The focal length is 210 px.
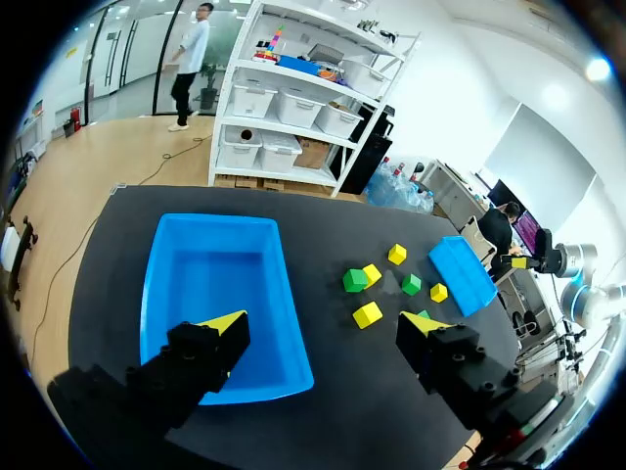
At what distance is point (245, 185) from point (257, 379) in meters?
1.50

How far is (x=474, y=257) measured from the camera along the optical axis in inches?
20.94

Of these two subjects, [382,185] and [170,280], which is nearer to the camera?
[170,280]

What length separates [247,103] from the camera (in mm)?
1073

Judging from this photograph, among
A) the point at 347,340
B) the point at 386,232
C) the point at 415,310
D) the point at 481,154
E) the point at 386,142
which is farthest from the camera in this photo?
the point at 481,154

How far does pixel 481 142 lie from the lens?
2241 mm

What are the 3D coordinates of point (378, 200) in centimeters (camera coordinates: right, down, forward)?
(56.4, -39.9, 202.4)

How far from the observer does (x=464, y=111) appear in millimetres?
1824

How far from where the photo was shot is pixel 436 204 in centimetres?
290.3

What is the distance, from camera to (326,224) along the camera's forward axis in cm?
44.8

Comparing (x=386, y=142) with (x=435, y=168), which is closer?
(x=386, y=142)

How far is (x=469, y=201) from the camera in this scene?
2357 mm

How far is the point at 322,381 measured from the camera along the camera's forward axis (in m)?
0.23

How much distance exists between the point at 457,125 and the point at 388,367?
2.96m

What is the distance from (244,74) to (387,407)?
2.01m

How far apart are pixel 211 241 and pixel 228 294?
0.272 ft

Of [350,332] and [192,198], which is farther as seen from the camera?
[192,198]

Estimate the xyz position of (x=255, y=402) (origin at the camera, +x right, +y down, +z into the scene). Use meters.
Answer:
(-0.081, 0.197, 0.181)

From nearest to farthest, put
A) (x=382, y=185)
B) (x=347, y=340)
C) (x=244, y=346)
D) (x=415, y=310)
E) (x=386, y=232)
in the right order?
(x=244, y=346), (x=347, y=340), (x=415, y=310), (x=386, y=232), (x=382, y=185)

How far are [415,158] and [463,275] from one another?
235.0 cm

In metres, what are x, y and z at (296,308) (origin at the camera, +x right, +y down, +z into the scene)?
(-0.038, 0.103, 0.293)

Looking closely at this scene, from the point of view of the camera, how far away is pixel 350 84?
1.18 metres

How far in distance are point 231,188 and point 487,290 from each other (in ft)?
2.49
